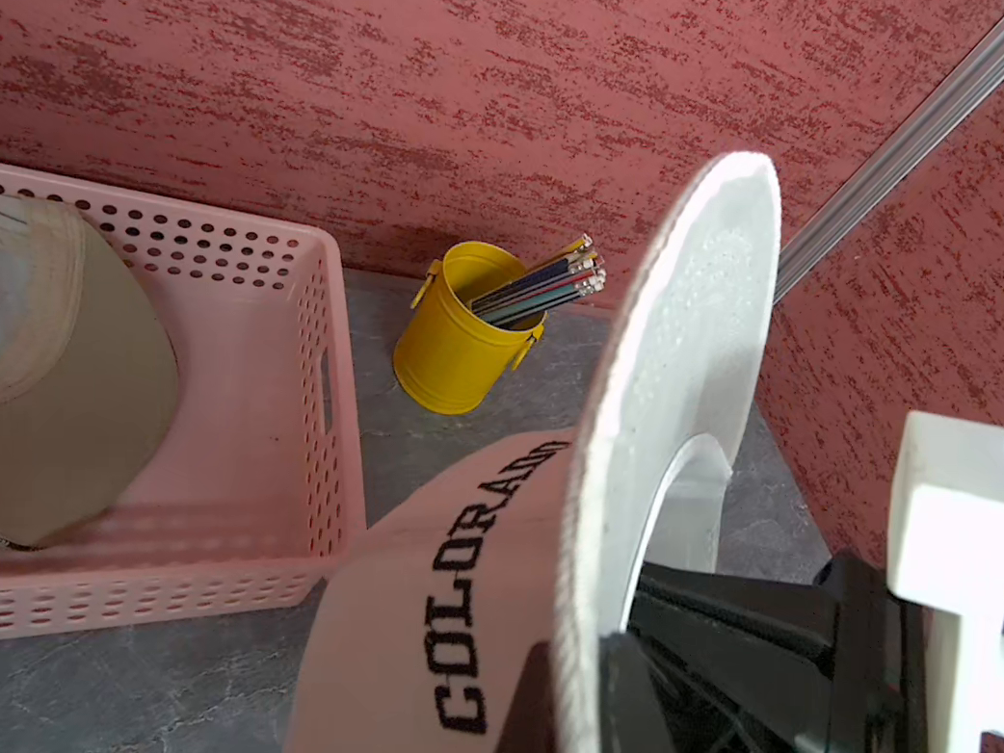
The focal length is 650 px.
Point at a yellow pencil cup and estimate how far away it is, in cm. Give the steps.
Location: (457, 355)
Endpoints: (420, 291), (513, 368)
Span in pixels = √((513 - 420)² + (368 - 291)²) = 121 px
Real span ≈ 9.6 cm
Depth = focal length × real span / span in pixels = 650 × 9.6 / 121 = 51.6 cm
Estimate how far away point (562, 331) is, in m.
0.731
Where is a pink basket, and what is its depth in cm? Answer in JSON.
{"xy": [238, 515], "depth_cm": 43.1}
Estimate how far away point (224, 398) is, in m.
0.473
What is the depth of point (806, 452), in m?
0.846
